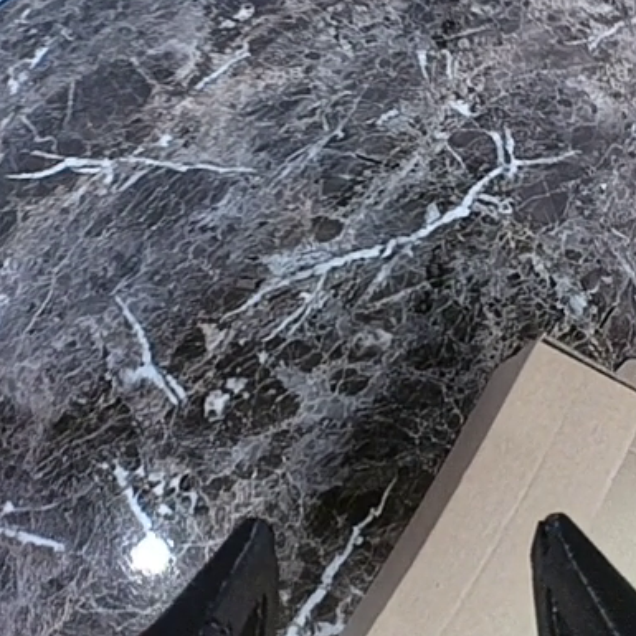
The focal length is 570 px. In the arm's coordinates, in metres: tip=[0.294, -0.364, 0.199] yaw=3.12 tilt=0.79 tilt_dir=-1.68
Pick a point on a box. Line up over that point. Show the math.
Box: at (583, 441)
Spot straight below the gripper: (378, 489)
Gap right in the picture ≈ 0.070 m
Gap up in the picture ≈ 0.019 m
Picture right, in the arm's axes = (cos(yaw), sin(yaw)) = (cos(3.12), sin(3.12)) = (-1.000, 0.022)
Picture up, in the arm's axes = (-sin(yaw), cos(yaw)) = (-0.022, -1.000)
Move = gap right × picture right + gap up × picture up = 0.070 × (-1.000, 0.022) + 0.019 × (-0.022, -1.000) = (-0.070, -0.017) m
New position = tip + move = (0.294, -0.364) + (-0.070, -0.017) = (0.224, -0.381) m
Length of the move = √((-0.070)² + (-0.017)²) = 0.072 m
Already lined up (within 0.02 m)? 0.072 ≥ 0.02, so no
